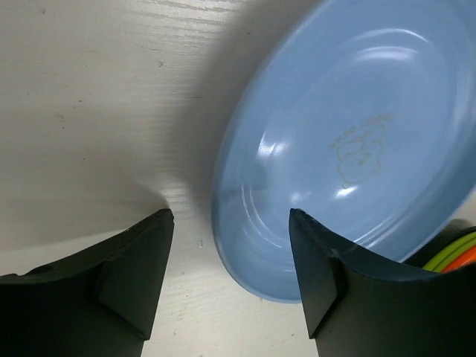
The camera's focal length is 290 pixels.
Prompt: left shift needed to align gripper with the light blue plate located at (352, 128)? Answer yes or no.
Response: no

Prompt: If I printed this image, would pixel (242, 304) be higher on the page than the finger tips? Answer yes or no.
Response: no

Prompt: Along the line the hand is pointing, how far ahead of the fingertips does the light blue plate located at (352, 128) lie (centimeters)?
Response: about 3.9 cm

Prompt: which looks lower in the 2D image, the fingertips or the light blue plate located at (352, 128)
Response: the fingertips

